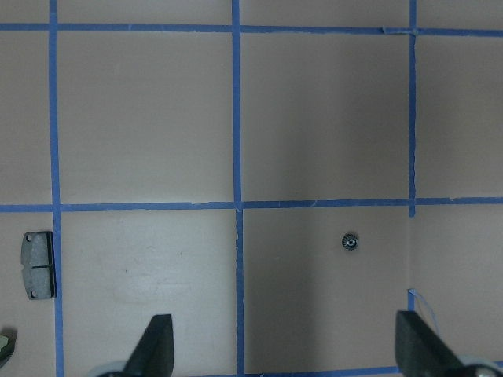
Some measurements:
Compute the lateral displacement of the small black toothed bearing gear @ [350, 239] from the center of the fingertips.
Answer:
11.7 cm to the right, more or less.
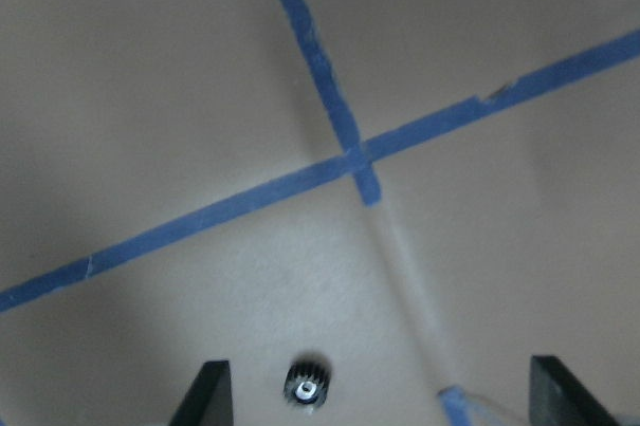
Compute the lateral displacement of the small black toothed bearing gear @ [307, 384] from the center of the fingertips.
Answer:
2.9 cm to the left, more or less.
